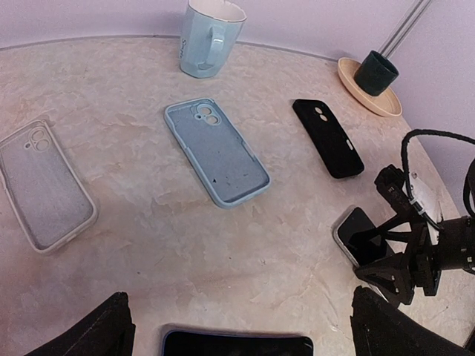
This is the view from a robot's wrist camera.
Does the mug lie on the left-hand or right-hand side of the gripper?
Left, that's it.
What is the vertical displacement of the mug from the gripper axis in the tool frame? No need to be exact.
Shift 117 millimeters up to line up.
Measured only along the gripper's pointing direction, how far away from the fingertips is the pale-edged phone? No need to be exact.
That'd be 195 millimeters.
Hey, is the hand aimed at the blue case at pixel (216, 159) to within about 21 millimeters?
No.
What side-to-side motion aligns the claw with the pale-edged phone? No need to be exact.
Approximately 155 millimeters right.
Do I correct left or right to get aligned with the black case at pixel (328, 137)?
Looks like right.
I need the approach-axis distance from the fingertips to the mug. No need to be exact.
Roughly 287 millimeters.
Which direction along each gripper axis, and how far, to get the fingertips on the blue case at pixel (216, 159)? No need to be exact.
Move 26 millimeters left, 27 millimeters down and 223 millimeters forward.
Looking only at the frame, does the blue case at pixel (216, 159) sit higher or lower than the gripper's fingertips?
In the frame, the blue case at pixel (216, 159) appears higher than the gripper's fingertips.
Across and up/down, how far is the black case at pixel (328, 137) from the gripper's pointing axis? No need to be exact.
Shift 146 millimeters right and 31 millimeters down.
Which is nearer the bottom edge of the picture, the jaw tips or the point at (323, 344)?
The point at (323, 344) is closer to the bottom edge than the jaw tips.
